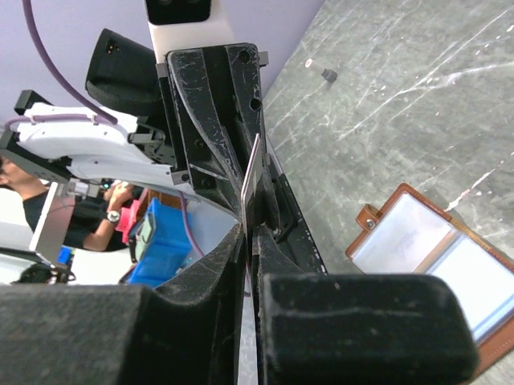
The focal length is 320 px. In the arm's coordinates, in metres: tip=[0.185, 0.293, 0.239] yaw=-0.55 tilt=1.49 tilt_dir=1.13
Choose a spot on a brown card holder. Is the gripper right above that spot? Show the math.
Brown card holder: pixel (499, 344)
Going straight down, the gripper lands at: (480, 291)
Error right in the picture ≈ -0.002 m
Error up in the picture ≈ -0.039 m
Picture right, in the arm's axes = (cos(yaw), sin(yaw)) = (cos(-0.55), sin(-0.55)) = (0.853, -0.523)
Picture up, in the arm's axes = (-sin(yaw), cos(yaw)) = (0.523, 0.853)
Move = error right · picture right + error up · picture up = -0.002 · (0.853, -0.523) + (-0.039) · (0.523, 0.853) = (-0.022, -0.032) m
New position = tip + move = (0.185, 0.293) + (-0.022, -0.032) = (0.163, 0.261) m
Length of the move = √((-0.022)² + (-0.032)²) = 0.039 m
Lined up (within 0.02 m)? 0.039 ≥ 0.02, so no
